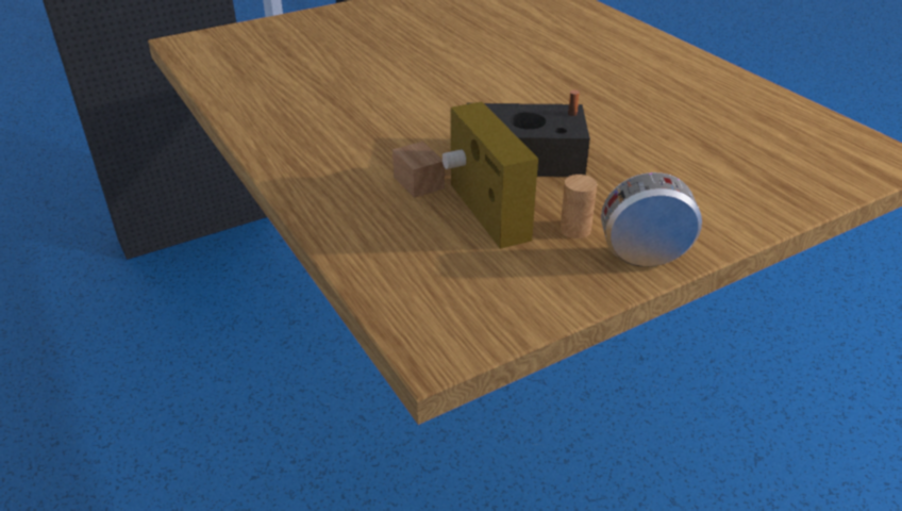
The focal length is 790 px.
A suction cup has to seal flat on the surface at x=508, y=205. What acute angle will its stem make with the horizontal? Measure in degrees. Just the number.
0
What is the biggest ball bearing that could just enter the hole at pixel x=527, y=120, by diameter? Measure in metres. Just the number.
0.040
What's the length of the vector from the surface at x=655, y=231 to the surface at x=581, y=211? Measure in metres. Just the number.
0.077
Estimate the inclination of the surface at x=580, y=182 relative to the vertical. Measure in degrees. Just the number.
90
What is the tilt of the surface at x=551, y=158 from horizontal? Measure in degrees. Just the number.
90
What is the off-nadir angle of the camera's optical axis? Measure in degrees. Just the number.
53
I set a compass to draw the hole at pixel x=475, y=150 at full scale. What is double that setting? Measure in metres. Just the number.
0.022
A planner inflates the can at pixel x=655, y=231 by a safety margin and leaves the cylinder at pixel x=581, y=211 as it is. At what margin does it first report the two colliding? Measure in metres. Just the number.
0.020
